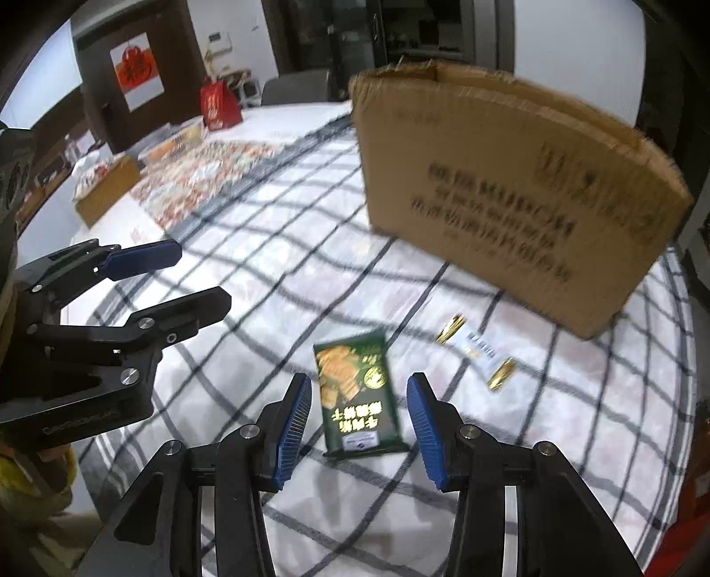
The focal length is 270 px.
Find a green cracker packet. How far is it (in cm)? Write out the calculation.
Position in the image: (360, 423)
Edge pixels: (321, 405), (392, 390)
Span in the image = √((392 − 321)² + (405 − 390)²) = 73 px
Real span ≈ 4.5 cm
Depth = focal length × real span ÷ span in the image = 270 × 4.5 ÷ 73 = 16.6 cm
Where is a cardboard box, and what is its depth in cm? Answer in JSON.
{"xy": [496, 173], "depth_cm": 13.4}
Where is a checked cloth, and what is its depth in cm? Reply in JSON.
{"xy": [287, 241], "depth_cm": 27.6}
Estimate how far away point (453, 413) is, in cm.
8.7
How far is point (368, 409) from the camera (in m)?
0.158
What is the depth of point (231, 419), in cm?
17.4
